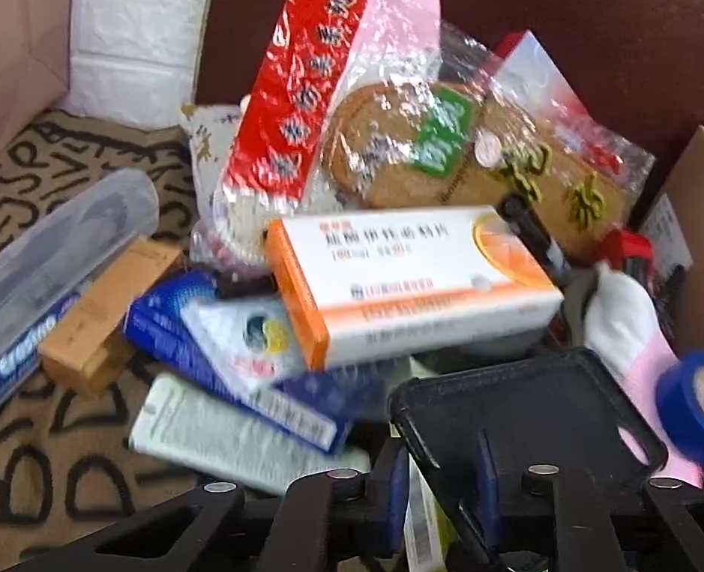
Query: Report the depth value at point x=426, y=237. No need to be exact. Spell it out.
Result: Two hundred forty-six millimetres
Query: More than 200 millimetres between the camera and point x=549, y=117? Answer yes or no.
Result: Yes
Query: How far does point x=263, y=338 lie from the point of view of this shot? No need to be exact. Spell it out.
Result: Two hundred thirty-three millimetres
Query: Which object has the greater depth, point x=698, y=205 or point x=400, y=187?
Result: Point x=698, y=205
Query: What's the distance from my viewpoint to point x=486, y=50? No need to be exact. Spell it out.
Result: Three hundred twenty-three millimetres
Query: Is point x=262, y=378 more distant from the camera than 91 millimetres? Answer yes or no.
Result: Yes
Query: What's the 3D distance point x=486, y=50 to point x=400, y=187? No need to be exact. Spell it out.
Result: One hundred thirty-five millimetres
